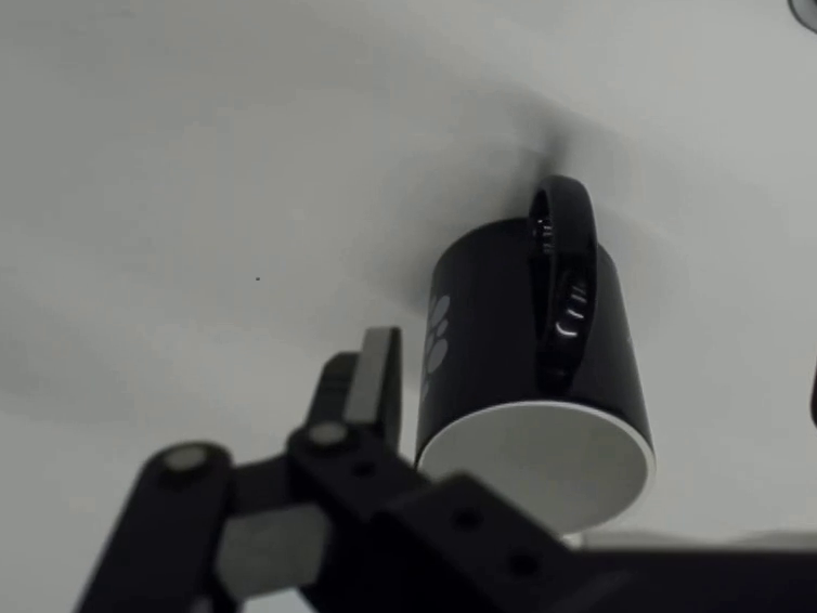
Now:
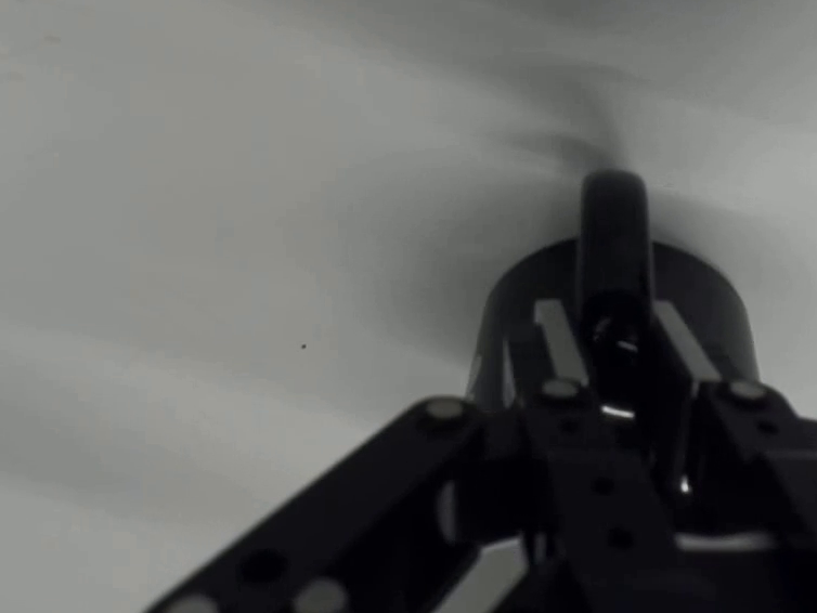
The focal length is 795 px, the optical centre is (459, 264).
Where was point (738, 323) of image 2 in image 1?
[622, 294]
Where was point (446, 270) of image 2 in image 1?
[420, 234]
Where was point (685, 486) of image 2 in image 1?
on the gripper
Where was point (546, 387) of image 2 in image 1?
on the gripper
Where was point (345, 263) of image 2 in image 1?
[343, 219]
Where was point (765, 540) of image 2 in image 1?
on the gripper
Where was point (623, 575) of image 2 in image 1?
on the gripper
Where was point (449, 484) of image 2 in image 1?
on the gripper
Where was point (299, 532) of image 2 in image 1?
on the gripper
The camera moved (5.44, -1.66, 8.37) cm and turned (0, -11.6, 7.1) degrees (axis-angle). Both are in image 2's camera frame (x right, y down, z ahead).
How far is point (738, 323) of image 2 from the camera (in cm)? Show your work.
In image 1: (622, 294)
Lens distortion: small
Corrected for the turn = (622, 294) rotated by (0, 11.6, -7.1) degrees = (802, 264)
Shift in x = 802 - 738 = 64 px
Pixels from centre = 802 - 459 = 343 px
Depth = (focal length · move right - pixels from centre · move ahead) / shift = (795 · 5.44 - 343 · 8.37) / 64 = (4324.8 - 2870.91) / 64 = 1453.89 / 64 = 22.7 cm
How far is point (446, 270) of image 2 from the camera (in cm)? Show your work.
In image 1: (420, 234)
Lens distortion: small
Corrected for the turn = (420, 234) rotated by (0, 11.6, -7.1) degrees = (578, 229)
Shift in x = 578 - 446 = 132 px
Pixels from centre = 578 - 459 = 119 px
Depth = (focal length · move right - pixels from centre · move ahead) / shift = (795 · 5.44 - 119 · 8.37) / 132 = (4324.8 - 996.03) / 132 = 3328.77 / 132 = 25.2 cm
